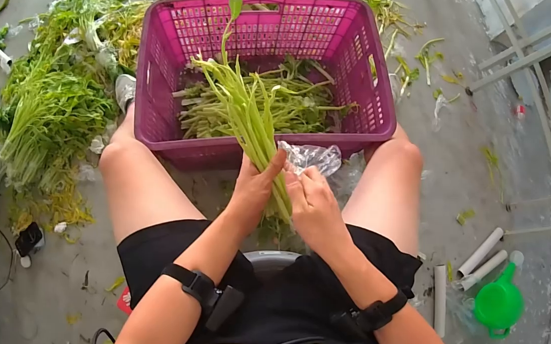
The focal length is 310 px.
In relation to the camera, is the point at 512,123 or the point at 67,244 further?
the point at 512,123

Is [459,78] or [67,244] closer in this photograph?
[67,244]

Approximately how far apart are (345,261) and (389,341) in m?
0.135

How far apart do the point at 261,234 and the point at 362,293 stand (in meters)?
0.609

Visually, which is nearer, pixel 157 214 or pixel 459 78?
pixel 157 214

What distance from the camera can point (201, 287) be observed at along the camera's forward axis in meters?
0.381

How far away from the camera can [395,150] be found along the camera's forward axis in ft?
2.041

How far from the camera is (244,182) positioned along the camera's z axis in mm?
471

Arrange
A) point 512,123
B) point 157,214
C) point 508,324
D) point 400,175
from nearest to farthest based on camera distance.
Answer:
1. point 157,214
2. point 400,175
3. point 508,324
4. point 512,123

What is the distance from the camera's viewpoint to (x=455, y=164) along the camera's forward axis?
1113 mm

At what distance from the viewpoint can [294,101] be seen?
875mm

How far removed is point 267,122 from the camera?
507 millimetres

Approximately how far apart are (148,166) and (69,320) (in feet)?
2.755

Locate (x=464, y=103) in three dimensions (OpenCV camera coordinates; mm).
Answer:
(849, -318, 1180)

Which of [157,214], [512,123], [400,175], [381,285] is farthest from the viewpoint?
[512,123]

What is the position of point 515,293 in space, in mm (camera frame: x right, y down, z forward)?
(959, 475, 875)

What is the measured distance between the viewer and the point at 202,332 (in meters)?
0.369

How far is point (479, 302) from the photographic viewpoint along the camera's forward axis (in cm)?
91.7

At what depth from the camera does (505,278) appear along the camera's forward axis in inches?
37.35

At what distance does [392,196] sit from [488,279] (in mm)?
906

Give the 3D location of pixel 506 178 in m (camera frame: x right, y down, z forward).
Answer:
(1.066, 0.020, 1.130)

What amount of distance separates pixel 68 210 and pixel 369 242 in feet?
3.267

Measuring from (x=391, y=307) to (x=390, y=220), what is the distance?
18.3cm
